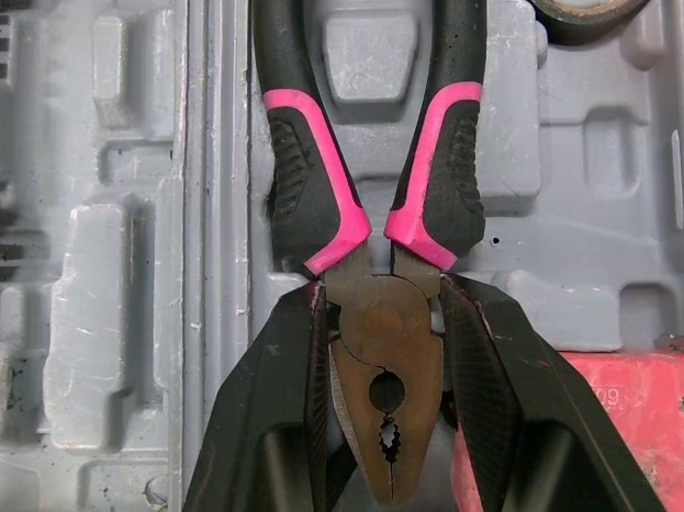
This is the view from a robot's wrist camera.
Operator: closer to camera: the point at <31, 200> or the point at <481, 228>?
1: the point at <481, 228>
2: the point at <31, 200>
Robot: 1
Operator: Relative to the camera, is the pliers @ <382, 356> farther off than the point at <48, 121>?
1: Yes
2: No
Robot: 2
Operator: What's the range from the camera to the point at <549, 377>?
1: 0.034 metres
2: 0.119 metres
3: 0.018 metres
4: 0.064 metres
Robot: 4
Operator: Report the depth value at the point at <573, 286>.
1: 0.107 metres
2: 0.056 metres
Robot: 1
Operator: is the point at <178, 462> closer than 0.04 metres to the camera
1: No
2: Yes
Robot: 1
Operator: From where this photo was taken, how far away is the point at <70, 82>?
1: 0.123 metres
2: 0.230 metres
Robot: 1
